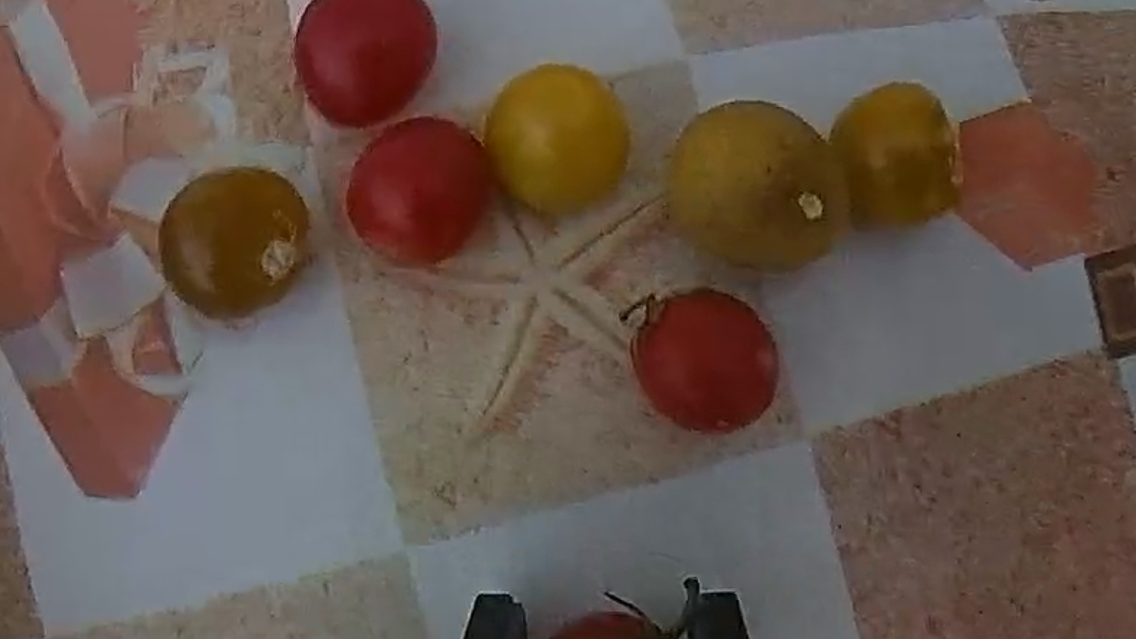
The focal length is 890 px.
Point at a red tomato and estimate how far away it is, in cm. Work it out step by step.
Position in the image: (418, 195)
Edges: (380, 252), (459, 126)
Size in the image = √((459 − 380)² + (252 − 126)²) = 149 px
Physical size ≈ 2.1 cm
Depth = focal length × physical size / size in the image = 890 × 2.1 / 149 = 12.5 cm
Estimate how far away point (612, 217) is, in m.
0.139
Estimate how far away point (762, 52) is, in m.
0.146
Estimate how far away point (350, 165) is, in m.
0.136
